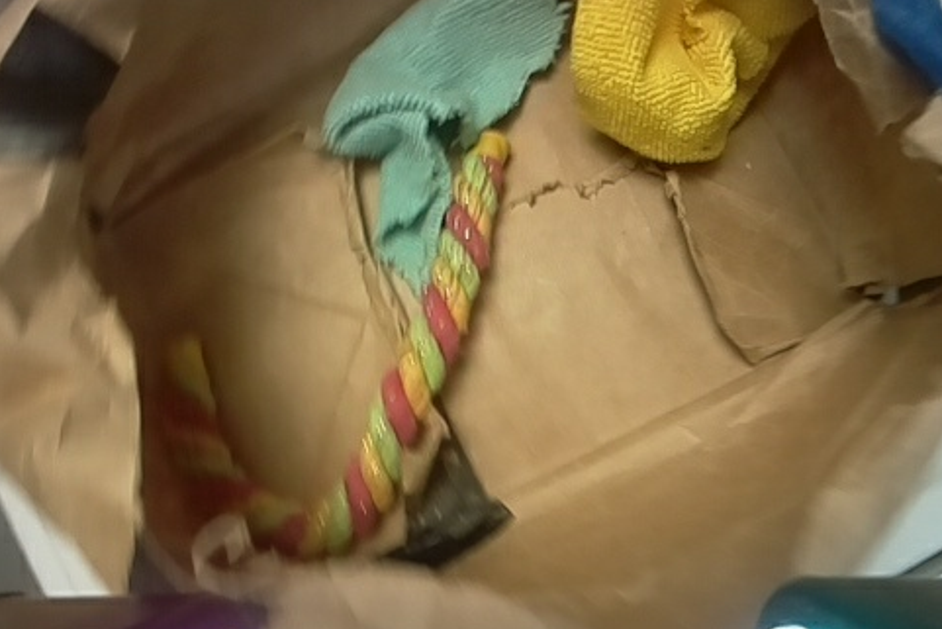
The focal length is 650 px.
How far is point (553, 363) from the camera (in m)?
0.23
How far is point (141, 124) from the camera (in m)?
0.21
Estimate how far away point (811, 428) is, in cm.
19.6
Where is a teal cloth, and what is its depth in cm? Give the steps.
Pixel: (449, 69)
Edges: (372, 44), (500, 116)
Size in pixels = √((500 - 372)² + (116 - 44)²) = 147 px
Actual size ≈ 5.1 cm
Distance = focal length · actual size / size in pixels = 650 · 5.1 / 147 = 22.6 cm
